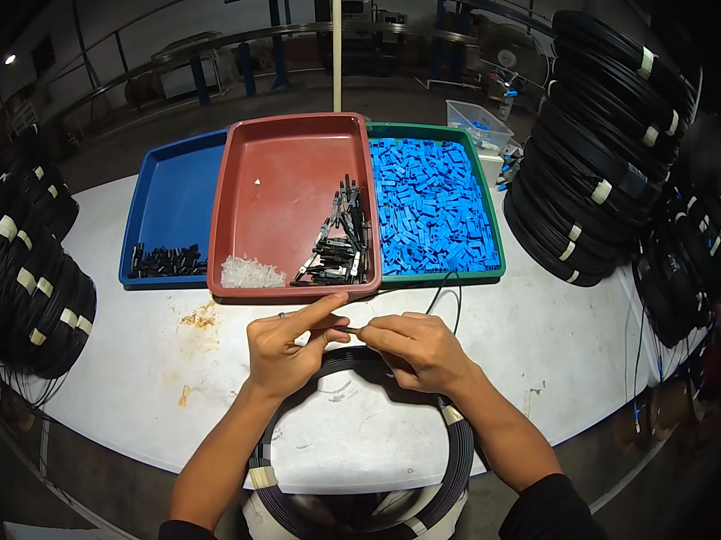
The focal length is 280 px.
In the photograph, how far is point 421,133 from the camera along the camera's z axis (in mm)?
517

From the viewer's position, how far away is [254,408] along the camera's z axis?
0.803ft

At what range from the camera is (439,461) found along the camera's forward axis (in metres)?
0.280

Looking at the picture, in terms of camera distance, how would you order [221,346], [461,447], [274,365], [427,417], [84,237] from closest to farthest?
[274,365] < [461,447] < [427,417] < [221,346] < [84,237]

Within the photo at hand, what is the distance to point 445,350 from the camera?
260 mm

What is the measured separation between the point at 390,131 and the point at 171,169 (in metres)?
0.479

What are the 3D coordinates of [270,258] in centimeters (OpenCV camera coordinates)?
(-14.7, -2.0, 44.1)

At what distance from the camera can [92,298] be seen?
0.361 meters

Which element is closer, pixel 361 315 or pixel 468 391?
pixel 468 391

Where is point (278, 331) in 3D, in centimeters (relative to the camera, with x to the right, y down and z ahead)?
(-7.0, 5.3, 22.8)

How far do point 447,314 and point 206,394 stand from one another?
37.6 cm

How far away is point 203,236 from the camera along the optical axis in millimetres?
444

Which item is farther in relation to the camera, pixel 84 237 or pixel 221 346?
pixel 84 237

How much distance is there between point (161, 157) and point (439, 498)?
2.625ft

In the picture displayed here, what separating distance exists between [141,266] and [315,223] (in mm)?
352

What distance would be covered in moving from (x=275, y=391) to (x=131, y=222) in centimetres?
46.9

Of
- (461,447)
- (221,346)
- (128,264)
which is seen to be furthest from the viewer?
(128,264)

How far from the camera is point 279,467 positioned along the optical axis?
0.871 ft

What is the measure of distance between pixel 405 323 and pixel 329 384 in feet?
0.486

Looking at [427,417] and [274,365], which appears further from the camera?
[427,417]

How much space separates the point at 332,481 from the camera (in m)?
0.261

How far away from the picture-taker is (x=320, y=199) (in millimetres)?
473

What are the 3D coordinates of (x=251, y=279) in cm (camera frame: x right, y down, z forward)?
(-16.9, 1.5, 41.0)
